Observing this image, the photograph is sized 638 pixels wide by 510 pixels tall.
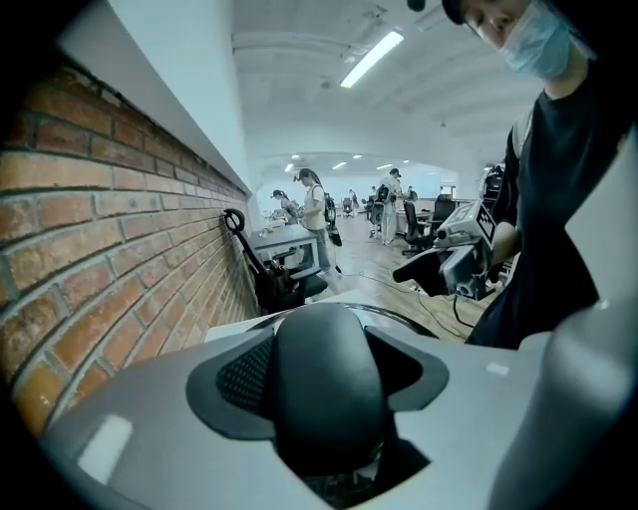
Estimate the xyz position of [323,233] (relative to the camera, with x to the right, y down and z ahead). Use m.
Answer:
(0.074, -0.300, 2.108)

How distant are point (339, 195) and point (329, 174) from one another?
760mm

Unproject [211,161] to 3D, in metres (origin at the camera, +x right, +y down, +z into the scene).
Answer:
(-0.574, -0.503, 0.634)

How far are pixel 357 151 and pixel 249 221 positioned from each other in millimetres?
2559

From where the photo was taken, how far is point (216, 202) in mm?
866

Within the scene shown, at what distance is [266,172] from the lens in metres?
3.951

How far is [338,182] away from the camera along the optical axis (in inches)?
182.51

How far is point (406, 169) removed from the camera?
161.96 inches

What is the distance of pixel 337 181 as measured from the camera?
15.161 feet

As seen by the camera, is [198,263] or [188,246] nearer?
[188,246]

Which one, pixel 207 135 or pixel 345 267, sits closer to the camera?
pixel 207 135

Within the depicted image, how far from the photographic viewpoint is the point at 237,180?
1244 mm

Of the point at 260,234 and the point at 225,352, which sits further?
the point at 260,234

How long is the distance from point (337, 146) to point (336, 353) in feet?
11.128

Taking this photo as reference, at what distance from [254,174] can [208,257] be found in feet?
8.121

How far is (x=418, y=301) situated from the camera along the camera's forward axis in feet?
5.155

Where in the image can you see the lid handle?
(329, 383)

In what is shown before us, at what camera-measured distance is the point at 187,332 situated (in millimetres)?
329
